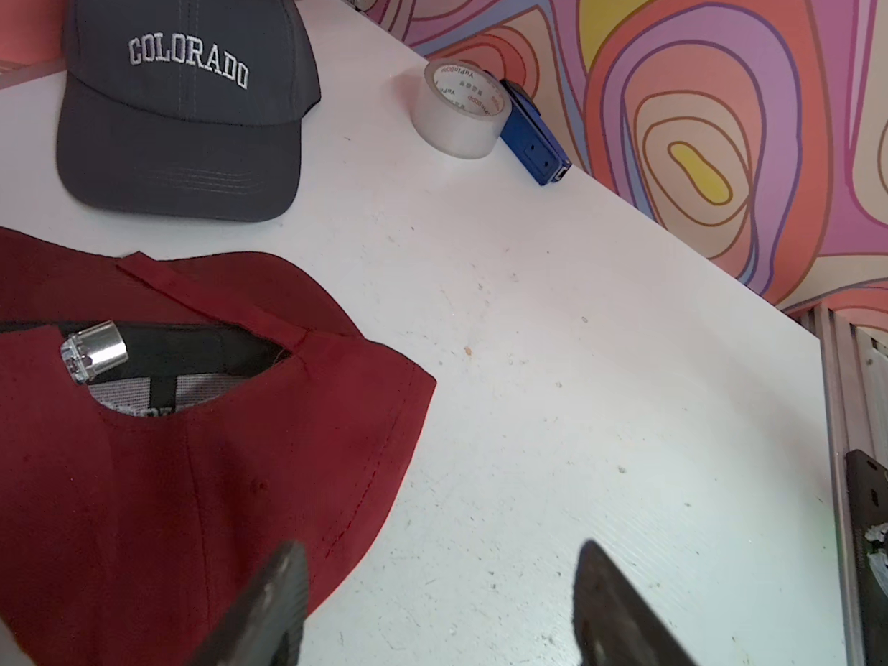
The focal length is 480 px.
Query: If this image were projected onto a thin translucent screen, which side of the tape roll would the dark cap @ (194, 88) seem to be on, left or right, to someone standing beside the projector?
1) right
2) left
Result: 2)
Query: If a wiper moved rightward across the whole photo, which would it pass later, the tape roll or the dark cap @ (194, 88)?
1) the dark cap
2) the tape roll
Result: 2)
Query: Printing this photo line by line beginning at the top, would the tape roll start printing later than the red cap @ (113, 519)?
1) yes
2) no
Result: 2)
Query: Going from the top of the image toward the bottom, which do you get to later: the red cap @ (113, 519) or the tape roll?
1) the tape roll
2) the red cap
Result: 2)
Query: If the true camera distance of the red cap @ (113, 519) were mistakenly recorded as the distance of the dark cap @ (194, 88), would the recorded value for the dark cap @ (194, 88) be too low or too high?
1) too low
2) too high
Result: 1)
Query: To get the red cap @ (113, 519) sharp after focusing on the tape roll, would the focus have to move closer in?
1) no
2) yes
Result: 2)
